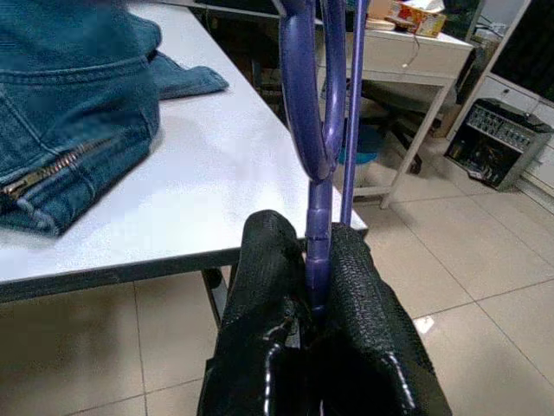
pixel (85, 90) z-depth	24 cm.
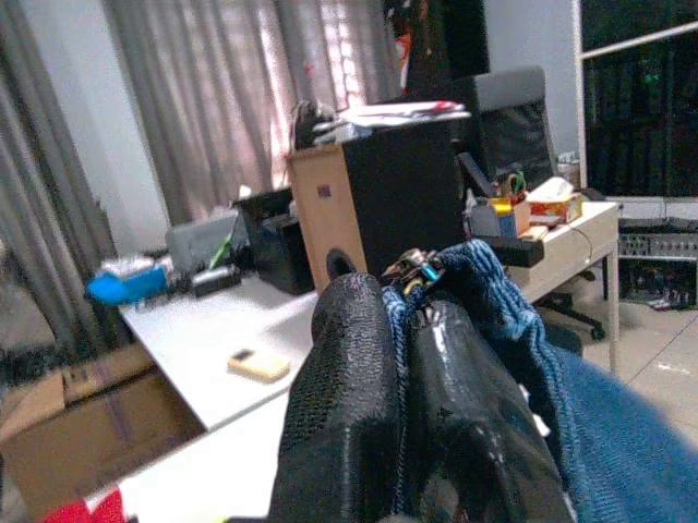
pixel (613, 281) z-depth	127 cm.
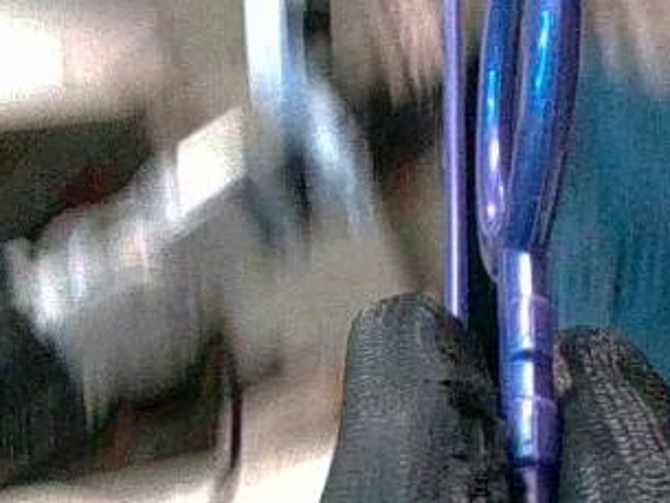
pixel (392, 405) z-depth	7 cm.
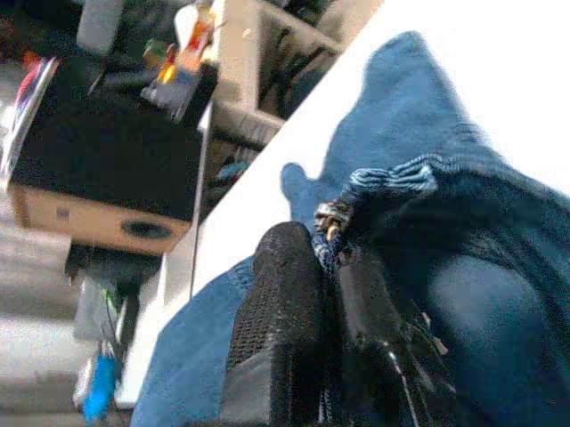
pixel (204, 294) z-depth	21 cm.
